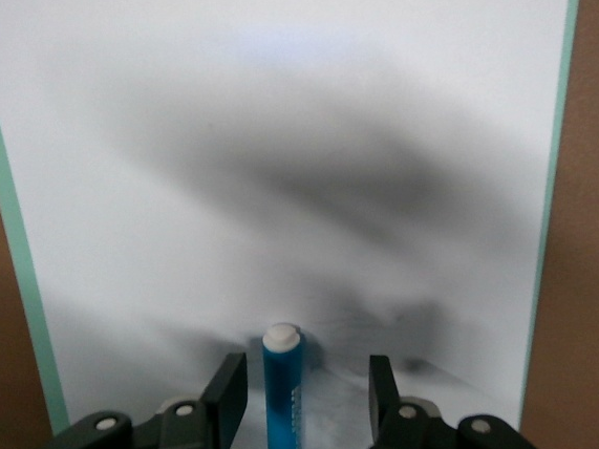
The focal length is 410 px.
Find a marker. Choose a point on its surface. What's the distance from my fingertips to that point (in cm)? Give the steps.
Where the fingertips would meet: at (310, 378), depth ≈ 16.4 cm
Marker: at (281, 398), depth ≈ 16.8 cm
Ahead = object depth − fingertip depth = 16.8 − 16.4 = 0.4 cm
Right of the fingertips ≈ -1.2 cm
Down from the fingertips ≈ 1.0 cm
Straight-line distance = √(ahead² + right² + down²) = √(0.4² + (-1.2)² + 1.0²) = 1.6 cm
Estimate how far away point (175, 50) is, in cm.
14.8
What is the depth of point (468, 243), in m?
0.158
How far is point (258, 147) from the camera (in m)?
0.155
